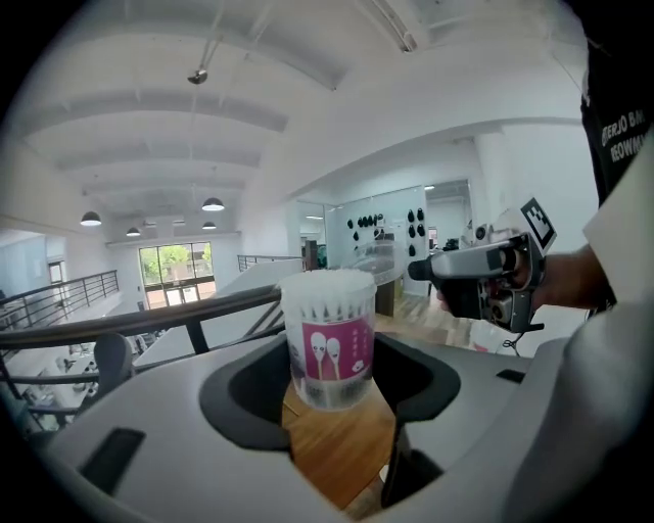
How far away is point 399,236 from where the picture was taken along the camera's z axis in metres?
3.34

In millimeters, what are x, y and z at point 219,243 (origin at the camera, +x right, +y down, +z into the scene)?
(-4692, -714, 5809)

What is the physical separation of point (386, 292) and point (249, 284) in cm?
176.1

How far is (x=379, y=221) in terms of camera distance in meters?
3.63

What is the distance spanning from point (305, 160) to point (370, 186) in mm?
1989

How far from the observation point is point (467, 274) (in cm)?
11.9

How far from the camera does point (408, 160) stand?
272.9cm

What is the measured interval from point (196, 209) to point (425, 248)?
24.537 ft

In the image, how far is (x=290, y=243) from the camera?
346.9 centimetres

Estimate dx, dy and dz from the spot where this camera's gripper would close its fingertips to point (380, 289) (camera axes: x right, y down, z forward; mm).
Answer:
(552, 264, 1498)

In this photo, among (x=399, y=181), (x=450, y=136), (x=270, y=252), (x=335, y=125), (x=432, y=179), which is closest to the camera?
(x=450, y=136)

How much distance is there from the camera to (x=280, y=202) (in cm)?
324.5

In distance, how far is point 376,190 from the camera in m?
3.53

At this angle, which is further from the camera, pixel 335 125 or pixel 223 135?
pixel 223 135

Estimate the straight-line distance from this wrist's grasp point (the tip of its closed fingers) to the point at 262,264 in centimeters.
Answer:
224.8

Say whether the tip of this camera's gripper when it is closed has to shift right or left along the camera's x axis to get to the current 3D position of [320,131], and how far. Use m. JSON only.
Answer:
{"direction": "left", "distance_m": 0.134}

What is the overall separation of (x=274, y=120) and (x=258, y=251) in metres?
3.73

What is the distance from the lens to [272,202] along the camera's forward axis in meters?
3.40

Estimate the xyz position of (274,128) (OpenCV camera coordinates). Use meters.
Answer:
(-1.097, -2.672, 2.464)

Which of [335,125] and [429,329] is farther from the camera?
[335,125]

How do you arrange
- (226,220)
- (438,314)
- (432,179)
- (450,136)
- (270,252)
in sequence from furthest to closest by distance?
(226,220), (270,252), (432,179), (438,314), (450,136)

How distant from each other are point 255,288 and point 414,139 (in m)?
1.78

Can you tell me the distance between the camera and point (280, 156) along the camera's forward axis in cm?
279.8

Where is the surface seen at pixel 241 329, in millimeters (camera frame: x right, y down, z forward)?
(-1159, 924, 1802)

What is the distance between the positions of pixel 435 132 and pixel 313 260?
234.1cm

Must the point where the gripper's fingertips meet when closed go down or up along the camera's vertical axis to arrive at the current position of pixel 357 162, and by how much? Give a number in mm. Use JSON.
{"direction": "up", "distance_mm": 1230}

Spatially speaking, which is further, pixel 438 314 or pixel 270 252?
pixel 270 252
